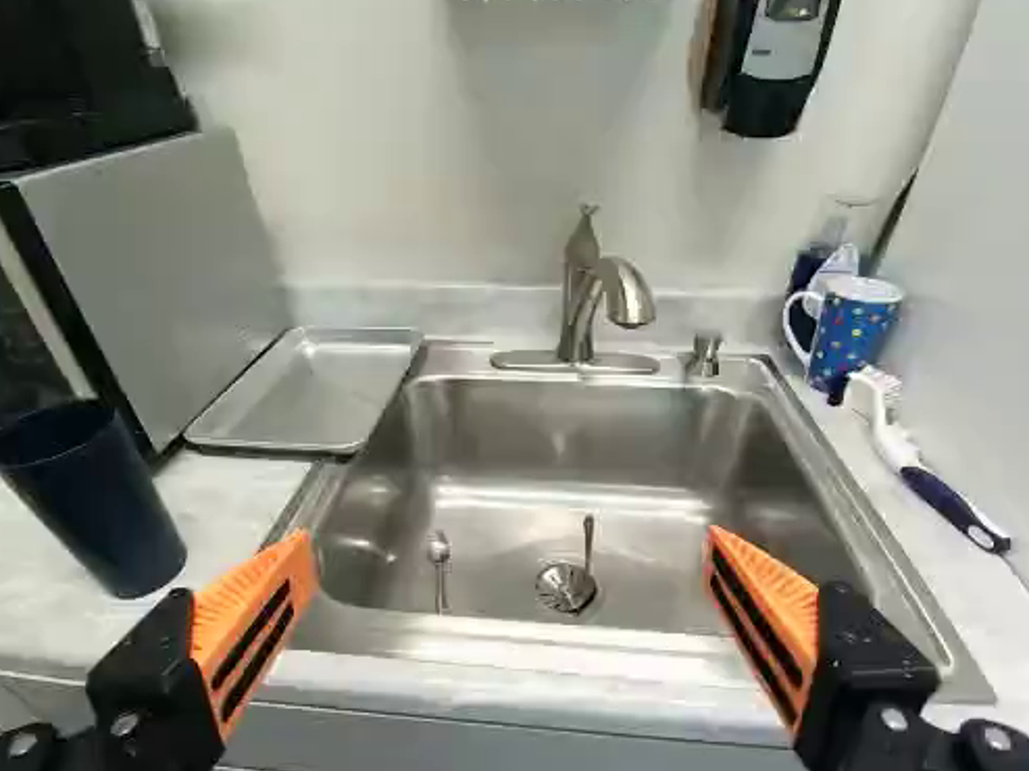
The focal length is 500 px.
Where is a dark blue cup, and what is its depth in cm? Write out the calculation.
Pixel: (94, 501)
Edges: (30, 412), (176, 575)
Apparent span = sqrt((176 - 30)**2 + (575 - 412)**2) = 219 px
Real span ~ 18.2 cm
Depth = focal length * real span / apparent span = 500 * 18.2 / 219 = 41.6 cm
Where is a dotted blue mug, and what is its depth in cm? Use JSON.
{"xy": [852, 330], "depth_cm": 65.6}
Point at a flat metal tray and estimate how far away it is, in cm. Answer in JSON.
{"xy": [305, 394], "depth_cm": 72.6}
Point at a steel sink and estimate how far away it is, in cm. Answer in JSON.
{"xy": [673, 492], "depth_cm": 80.8}
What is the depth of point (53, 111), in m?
0.470
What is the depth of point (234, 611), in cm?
13.3
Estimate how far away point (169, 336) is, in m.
0.577
